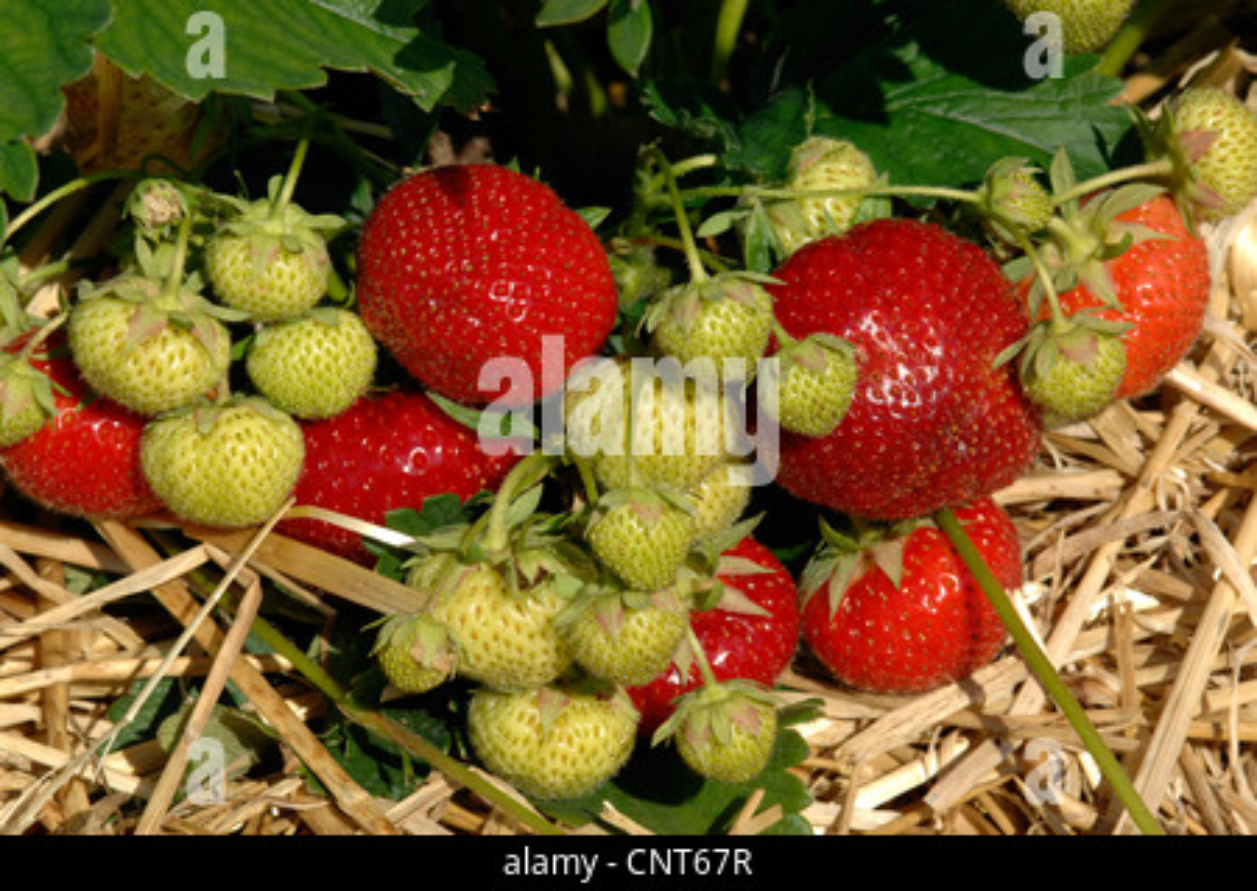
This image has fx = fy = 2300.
how wide would u say the red strawberry at <909, 372> is
approx. 0.041 m
Looking at the strawberry stem at <378, 719>, how wide is it?
approx. 0.003 m
0.057 m: is the green unripe strawberry at <649, 423> wider than that?
no
What's the distance between the strawberry stem at <378, 719> and the green leaf at <699, 797>?
approx. 0.050 m
